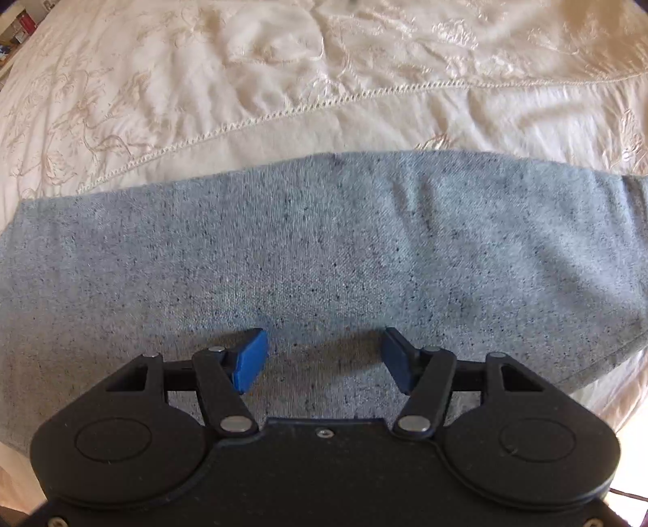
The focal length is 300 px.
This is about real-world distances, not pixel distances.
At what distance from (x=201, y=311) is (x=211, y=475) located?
0.138 m

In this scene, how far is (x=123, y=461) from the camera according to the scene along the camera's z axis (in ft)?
0.129

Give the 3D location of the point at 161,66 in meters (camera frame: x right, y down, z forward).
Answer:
(-0.183, -0.220, 0.242)

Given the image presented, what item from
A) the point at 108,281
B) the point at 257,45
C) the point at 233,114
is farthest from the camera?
the point at 257,45

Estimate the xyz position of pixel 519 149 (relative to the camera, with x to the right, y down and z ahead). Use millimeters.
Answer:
(156, -93, 193)

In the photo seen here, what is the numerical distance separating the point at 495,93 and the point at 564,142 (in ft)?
0.262

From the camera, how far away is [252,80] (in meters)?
0.221

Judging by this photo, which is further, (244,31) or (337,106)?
(244,31)

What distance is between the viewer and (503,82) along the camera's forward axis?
8.23 inches

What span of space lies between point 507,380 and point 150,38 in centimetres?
48.1

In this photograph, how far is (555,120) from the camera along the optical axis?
198mm

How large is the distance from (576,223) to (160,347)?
31.8 cm

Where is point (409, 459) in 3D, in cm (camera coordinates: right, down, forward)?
(1.6, 3.7, 4.7)

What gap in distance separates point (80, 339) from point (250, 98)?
23.4 cm

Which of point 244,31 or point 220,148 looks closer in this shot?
point 220,148

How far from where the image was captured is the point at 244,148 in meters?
0.200

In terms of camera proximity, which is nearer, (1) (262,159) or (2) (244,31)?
(1) (262,159)

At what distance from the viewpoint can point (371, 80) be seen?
209 millimetres

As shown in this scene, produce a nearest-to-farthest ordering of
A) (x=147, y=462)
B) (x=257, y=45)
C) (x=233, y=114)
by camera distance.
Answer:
1. (x=147, y=462)
2. (x=233, y=114)
3. (x=257, y=45)

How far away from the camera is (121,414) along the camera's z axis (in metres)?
0.051

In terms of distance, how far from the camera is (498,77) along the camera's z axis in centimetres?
21.1

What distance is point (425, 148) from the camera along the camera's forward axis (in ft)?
0.635

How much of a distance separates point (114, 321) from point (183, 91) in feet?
0.698
